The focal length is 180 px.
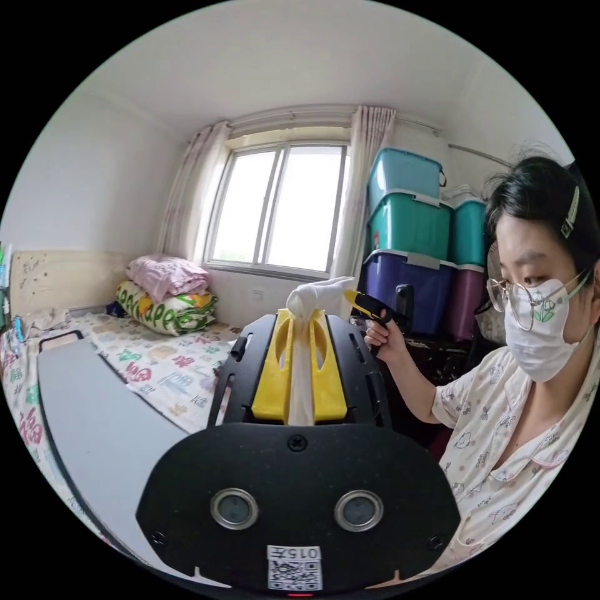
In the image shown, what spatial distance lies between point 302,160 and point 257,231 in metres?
1.084

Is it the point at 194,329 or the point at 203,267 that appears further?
the point at 203,267

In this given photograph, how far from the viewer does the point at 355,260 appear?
4.310ft

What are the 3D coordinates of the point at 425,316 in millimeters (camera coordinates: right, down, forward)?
(653, 54, 790)

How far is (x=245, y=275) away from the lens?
1.757 m

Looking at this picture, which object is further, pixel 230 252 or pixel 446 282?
pixel 230 252

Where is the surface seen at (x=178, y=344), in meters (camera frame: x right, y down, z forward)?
(-1.006, 0.307, 1.214)

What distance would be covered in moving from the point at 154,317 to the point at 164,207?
1.768 metres

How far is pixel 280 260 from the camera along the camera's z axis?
1.973 m

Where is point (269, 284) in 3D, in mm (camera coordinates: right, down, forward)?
(-324, -221, 1726)

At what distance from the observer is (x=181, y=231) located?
1.782 m

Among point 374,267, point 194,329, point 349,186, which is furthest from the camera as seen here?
point 194,329

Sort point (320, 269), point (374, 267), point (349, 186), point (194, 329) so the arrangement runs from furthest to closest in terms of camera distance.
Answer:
point (320, 269)
point (194, 329)
point (349, 186)
point (374, 267)

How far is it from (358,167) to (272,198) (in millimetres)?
1063

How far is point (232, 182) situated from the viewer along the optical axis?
2.005 m

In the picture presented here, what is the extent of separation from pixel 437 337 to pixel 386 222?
0.700 metres

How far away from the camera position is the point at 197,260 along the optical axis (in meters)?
1.956

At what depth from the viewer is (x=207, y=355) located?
1150 mm

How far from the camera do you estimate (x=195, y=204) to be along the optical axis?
171.0 centimetres

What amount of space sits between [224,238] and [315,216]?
48.43 inches

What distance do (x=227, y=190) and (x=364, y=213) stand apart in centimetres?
193.0

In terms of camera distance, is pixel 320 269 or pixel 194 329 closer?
pixel 194 329

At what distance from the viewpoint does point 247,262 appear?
6.574 feet
